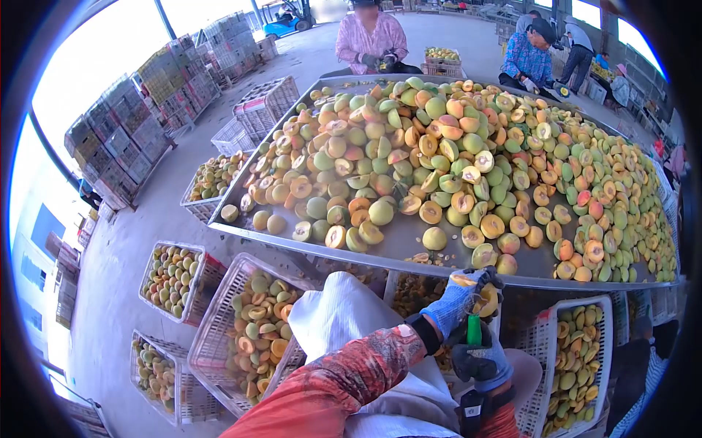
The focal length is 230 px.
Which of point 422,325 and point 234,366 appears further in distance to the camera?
point 234,366

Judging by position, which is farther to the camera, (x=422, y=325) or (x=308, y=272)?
(x=308, y=272)

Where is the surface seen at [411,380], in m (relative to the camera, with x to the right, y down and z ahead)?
(0.118, 0.321, 0.368)

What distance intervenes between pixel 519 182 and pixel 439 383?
0.59 m

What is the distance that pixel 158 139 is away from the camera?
2.18m

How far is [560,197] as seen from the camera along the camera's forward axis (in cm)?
50.4

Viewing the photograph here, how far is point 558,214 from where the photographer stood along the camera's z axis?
17.91 inches

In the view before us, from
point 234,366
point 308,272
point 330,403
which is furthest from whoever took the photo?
point 308,272

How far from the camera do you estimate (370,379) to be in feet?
0.76

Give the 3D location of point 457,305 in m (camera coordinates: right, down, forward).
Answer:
(0.146, 0.113, 0.277)

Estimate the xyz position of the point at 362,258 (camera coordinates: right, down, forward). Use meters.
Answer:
(0.021, 0.076, 0.506)

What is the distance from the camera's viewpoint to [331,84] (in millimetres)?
1156

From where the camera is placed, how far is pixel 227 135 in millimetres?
1579

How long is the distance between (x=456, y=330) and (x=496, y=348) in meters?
0.07

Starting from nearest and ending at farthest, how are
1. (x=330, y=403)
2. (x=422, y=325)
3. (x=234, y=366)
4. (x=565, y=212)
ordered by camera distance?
(x=330, y=403) → (x=422, y=325) → (x=565, y=212) → (x=234, y=366)

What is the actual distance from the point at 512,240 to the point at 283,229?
0.66 metres

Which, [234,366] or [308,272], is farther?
[308,272]

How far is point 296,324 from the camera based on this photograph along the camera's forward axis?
0.50m

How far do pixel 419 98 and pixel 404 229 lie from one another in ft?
1.29

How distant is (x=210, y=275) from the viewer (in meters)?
0.84

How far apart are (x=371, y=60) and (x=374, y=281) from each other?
1286 mm

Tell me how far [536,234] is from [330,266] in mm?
826

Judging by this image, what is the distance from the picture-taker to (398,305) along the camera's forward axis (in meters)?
0.73
